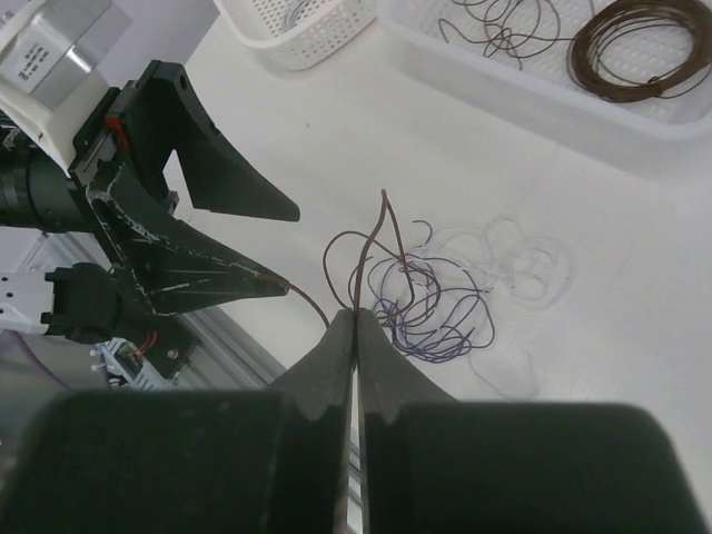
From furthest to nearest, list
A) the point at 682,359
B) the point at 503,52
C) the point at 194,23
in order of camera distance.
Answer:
the point at 194,23, the point at 503,52, the point at 682,359

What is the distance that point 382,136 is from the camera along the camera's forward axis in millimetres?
551

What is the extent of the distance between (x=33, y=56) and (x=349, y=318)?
15.9 centimetres

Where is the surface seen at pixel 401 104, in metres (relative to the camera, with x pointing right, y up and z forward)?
(0.056, 0.215, 0.552)

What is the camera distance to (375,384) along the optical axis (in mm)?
84

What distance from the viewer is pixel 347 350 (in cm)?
10.5

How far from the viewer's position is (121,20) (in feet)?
0.59

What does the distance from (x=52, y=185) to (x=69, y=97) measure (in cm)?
5.6

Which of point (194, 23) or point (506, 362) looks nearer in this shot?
point (506, 362)

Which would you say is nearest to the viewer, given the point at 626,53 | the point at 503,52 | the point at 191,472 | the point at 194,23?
the point at 191,472

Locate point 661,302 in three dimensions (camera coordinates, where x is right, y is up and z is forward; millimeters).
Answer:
(283, -27, 400)

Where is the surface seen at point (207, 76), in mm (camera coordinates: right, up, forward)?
(-242, 317, 696)

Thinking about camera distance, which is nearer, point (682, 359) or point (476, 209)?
point (682, 359)

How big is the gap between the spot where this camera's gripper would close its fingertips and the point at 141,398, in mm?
116

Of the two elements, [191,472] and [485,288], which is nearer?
[191,472]

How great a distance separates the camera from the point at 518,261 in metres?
0.46

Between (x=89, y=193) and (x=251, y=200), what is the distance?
123 millimetres

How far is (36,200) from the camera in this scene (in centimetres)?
22.8

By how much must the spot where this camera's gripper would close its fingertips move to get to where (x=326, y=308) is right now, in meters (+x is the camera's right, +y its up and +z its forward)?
(-0.036, -0.026, 0.373)

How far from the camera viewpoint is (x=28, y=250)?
2.441ft

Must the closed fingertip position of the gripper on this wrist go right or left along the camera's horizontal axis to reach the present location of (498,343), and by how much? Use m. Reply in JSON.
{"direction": "right", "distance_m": 0.146}

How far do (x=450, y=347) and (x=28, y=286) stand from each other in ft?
1.49

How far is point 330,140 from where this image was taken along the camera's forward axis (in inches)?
22.72

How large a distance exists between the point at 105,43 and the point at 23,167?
3.62 inches

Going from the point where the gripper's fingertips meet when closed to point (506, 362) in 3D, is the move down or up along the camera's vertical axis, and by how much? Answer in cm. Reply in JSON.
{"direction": "down", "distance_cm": 7.2}

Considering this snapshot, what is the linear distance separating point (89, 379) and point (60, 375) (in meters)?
0.07

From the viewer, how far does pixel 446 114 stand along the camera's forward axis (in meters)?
0.53
